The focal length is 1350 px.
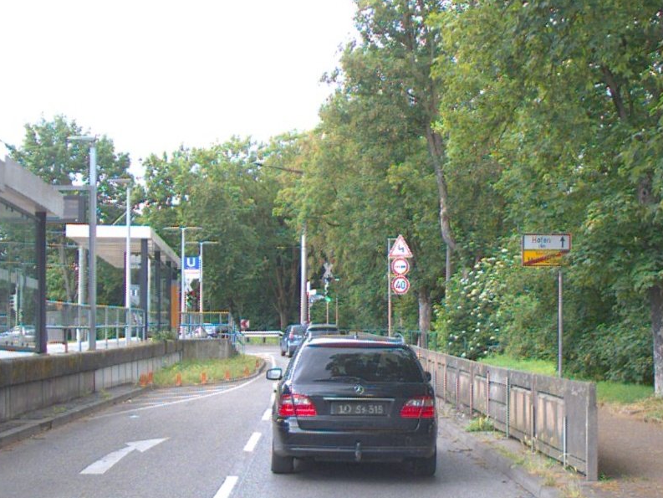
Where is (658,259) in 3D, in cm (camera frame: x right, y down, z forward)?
(536, 17, 2208)

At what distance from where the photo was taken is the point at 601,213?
22.3m

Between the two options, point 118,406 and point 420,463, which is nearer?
point 420,463

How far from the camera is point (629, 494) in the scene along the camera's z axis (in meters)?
11.9

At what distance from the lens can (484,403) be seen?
21623mm

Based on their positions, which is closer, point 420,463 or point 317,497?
point 317,497

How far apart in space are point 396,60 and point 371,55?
5.82ft

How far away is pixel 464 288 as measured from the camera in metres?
46.5

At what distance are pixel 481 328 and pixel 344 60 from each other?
413 inches

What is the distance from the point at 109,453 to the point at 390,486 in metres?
4.56

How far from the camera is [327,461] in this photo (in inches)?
523

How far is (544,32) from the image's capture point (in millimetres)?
13913

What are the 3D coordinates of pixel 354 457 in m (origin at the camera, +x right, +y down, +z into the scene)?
(0.22, 1.95, 13.18)

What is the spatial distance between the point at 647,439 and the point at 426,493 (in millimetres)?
4871

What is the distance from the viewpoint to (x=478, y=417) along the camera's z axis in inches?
876

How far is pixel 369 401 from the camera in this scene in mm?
13192

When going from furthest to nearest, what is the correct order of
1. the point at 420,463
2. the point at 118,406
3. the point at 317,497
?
1. the point at 118,406
2. the point at 420,463
3. the point at 317,497

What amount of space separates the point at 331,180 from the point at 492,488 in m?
55.6

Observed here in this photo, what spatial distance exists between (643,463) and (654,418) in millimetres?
6261

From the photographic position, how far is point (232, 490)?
13.0 m

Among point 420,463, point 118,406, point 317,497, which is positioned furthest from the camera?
point 118,406

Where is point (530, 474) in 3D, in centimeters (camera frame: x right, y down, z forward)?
(204, 221, 1373)
